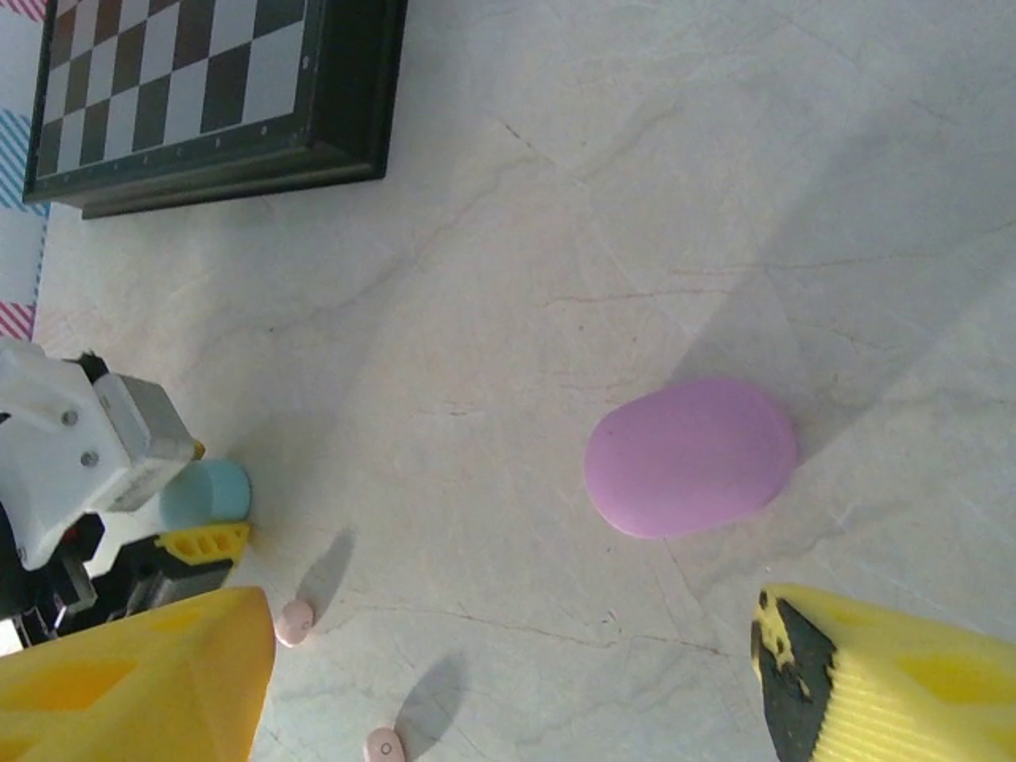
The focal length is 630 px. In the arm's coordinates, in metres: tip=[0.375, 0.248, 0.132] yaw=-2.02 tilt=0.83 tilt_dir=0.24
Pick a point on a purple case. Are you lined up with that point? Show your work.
Purple case: at (694, 454)
Where the gripper would land if lowered vertically: (732, 543)
Error right in the picture ≈ -0.001 m
Error up in the picture ≈ 0.026 m
Picture right, in the arm's axes = (cos(yaw), sin(yaw)) = (cos(-2.02), sin(-2.02)) = (-0.434, -0.901)
Picture up, in the arm's axes = (-sin(yaw), cos(yaw)) = (0.901, -0.434)
Move = error right × picture right + error up × picture up = -0.001 × (-0.434, -0.901) + 0.026 × (0.901, -0.434) = (0.024, -0.010) m
New position = tip + move = (0.375, 0.248) + (0.024, -0.010) = (0.399, 0.238) m
Distance to move = √(0.024² + (-0.010)²) = 0.026 m
Lined up (within 0.02 m)? 0.026 ≥ 0.02, so no
